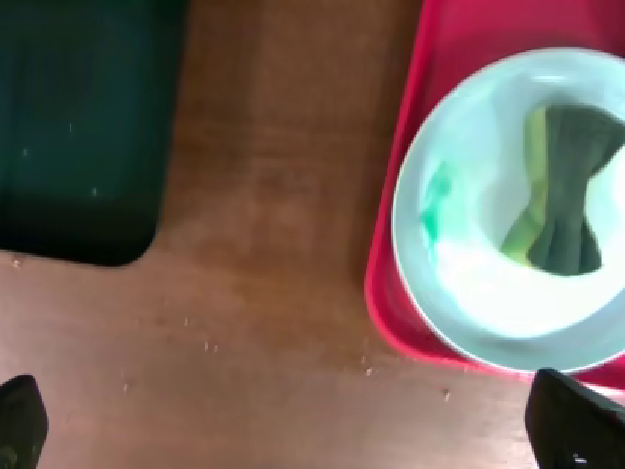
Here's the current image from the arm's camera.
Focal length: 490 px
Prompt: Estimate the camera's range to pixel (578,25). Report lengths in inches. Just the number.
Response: 11.8

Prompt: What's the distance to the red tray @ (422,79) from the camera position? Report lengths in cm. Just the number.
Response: 29.4

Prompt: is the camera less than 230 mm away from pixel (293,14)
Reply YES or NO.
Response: NO

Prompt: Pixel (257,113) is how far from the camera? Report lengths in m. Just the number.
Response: 0.290

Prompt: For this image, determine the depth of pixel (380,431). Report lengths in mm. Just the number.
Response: 319

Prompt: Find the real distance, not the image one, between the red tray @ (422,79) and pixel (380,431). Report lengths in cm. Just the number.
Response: 22.1

